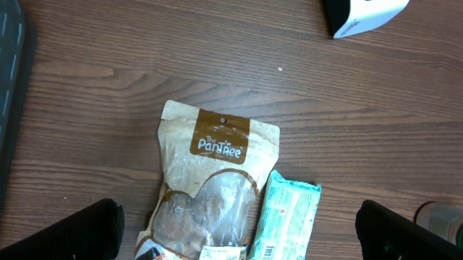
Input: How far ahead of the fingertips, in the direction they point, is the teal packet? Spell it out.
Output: one hundred sixty-three millimetres
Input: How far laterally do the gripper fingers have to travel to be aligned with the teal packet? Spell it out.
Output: right by seventy-six millimetres
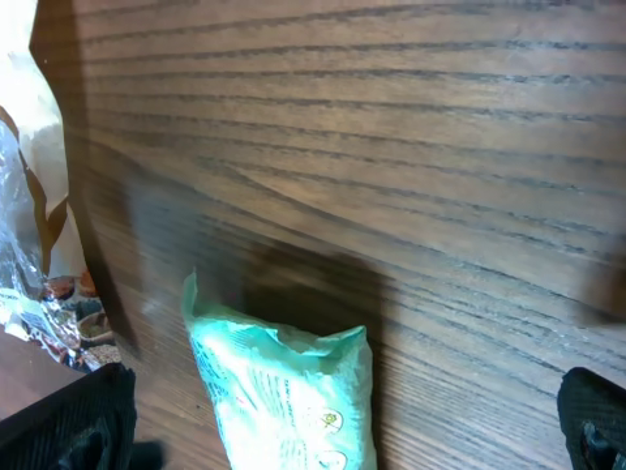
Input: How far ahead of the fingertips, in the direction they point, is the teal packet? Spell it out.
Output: twenty-nine millimetres
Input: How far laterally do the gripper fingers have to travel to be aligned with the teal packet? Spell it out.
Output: left by twenty-two millimetres
